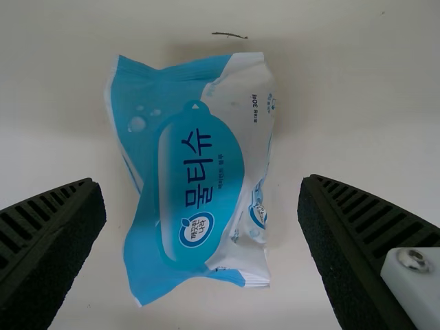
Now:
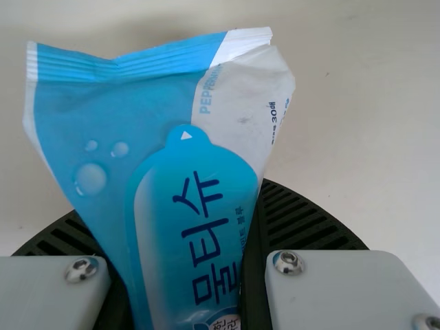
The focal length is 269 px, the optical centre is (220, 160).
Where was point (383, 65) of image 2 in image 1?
out of view
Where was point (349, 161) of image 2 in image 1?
[385, 112]
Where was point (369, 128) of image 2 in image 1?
[417, 81]
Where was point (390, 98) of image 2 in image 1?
out of view
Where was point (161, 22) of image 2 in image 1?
out of view
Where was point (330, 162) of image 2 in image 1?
[363, 110]
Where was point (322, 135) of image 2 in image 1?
[359, 83]
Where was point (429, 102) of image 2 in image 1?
out of view
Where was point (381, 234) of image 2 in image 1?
[408, 189]
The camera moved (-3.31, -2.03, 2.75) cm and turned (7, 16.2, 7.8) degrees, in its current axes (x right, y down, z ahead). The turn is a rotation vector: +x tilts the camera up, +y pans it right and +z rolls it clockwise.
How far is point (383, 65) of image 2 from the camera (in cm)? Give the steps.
Match in image 1: out of view, so can't triangulate
Estimated depth ≈ 18.3 cm
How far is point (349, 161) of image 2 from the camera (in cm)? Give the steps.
Match in image 1: (385, 112)
Lens distortion: small
Corrected for the turn = (385, 112) rotated by (-7, -16.2, -7.8) degrees = (287, 135)
Shift in x = 287 − 349 = -62 px
Pixels from centre = 287 − 220 = 67 px
Depth = (focal length × move right − pixels from centre × move ahead) / shift = (269 × (-3.31) − 67 × 2.75) / (-62) = (-890.39 − 184.25) / (-62) = -1074.64 / (-62) = 17.3 cm
